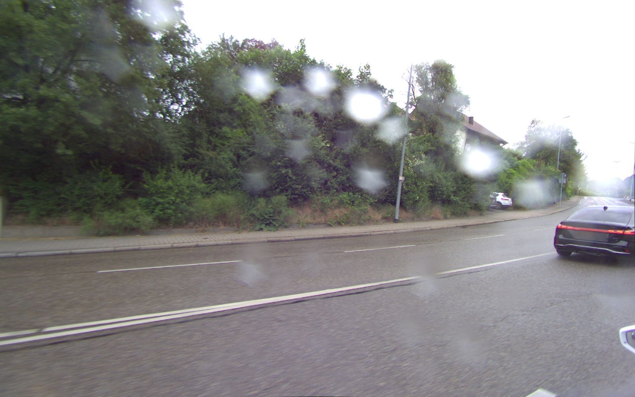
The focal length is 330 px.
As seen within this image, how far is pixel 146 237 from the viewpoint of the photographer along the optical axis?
10691 mm

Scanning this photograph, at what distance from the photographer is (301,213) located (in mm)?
14993

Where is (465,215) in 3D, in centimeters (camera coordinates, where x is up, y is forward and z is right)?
(-92, 2125, 947)

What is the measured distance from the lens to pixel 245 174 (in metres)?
14.5

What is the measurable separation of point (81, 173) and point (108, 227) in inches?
78.8

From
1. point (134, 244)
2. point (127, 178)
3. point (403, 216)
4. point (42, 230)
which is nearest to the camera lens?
point (134, 244)

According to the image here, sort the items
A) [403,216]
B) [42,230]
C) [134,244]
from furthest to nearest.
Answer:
[403,216]
[42,230]
[134,244]

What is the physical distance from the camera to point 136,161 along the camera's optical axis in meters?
12.1

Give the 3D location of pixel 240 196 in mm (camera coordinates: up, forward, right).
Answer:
(182, 13658, -3341)

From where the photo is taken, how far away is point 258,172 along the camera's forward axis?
46.1 feet

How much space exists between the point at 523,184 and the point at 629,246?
26.0 meters

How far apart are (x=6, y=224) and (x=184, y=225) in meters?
5.16

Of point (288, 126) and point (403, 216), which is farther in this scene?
point (403, 216)

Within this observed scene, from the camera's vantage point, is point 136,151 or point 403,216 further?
point 403,216

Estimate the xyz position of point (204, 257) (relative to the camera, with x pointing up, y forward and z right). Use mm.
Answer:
(-2109, 12524, -4419)

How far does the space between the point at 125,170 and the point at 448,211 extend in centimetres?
1832

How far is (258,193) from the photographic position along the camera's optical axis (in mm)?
15891

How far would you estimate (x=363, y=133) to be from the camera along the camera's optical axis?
1716 centimetres

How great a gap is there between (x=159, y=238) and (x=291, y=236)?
14.8ft

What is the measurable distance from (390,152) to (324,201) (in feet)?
15.4

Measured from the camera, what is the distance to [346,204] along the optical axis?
16428mm

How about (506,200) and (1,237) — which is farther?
(506,200)

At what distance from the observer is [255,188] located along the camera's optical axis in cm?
1481
